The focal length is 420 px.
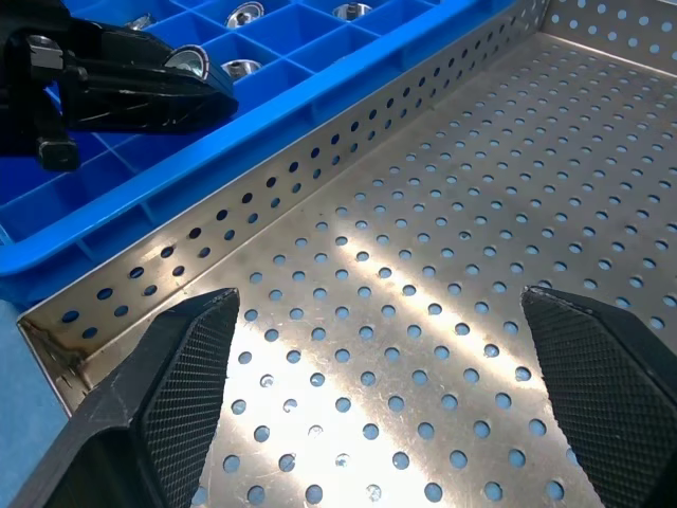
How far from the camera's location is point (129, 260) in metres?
0.186

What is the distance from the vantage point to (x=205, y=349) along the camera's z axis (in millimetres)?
79

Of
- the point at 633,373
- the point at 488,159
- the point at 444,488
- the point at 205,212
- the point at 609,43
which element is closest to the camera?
the point at 633,373

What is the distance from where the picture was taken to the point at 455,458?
0.552 feet

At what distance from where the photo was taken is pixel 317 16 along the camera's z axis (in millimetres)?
302

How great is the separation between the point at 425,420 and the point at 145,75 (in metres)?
0.186

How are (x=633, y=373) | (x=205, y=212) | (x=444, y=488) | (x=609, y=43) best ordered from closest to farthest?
(x=633, y=373) → (x=444, y=488) → (x=205, y=212) → (x=609, y=43)

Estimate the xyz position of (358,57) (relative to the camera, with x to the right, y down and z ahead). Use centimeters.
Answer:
(1.5, -11.0, 23.4)

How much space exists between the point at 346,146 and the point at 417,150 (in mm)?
54

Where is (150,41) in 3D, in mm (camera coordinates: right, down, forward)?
(-90, -105, 206)

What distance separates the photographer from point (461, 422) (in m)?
0.177

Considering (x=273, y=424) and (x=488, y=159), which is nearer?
(x=273, y=424)

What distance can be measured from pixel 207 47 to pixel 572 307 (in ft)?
0.906

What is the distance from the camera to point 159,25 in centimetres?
29.3

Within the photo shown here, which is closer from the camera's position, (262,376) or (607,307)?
(607,307)

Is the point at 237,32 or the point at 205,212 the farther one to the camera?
the point at 237,32

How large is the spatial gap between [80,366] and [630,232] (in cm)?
29.8

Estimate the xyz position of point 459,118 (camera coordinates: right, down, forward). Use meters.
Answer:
(0.092, -0.098, 0.300)

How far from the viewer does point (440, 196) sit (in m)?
0.256

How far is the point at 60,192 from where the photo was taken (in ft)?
0.694

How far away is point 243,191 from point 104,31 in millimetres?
96

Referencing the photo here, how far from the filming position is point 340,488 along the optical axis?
0.164 meters

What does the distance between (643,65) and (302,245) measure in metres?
0.314
